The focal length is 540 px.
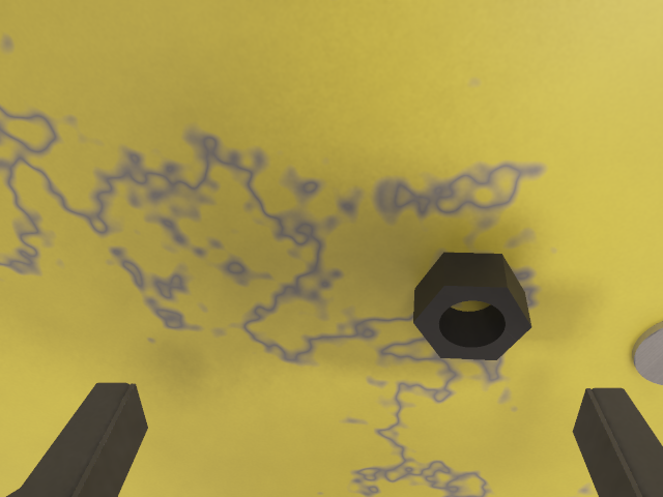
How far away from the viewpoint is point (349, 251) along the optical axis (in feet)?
0.349

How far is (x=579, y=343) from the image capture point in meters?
0.112

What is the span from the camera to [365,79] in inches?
3.34

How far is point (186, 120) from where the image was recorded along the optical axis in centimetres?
9.5

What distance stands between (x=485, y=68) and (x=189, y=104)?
0.049 m

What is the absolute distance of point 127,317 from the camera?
0.420 ft

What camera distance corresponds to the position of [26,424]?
0.535 feet

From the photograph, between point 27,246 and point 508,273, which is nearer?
point 508,273

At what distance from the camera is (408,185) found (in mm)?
95

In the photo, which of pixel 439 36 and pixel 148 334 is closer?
pixel 439 36

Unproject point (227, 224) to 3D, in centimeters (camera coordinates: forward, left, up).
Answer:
(10.7, 2.0, 0.5)

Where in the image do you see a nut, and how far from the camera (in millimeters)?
(476, 325), 107 millimeters

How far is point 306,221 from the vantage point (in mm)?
104

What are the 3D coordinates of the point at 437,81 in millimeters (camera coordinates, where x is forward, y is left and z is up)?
(83, -17, 26)

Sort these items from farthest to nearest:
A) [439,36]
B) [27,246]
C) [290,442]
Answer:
[290,442] → [27,246] → [439,36]

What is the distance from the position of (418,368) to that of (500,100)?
66mm

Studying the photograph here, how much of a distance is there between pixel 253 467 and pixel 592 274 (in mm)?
112

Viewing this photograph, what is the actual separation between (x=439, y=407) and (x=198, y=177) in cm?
8.0
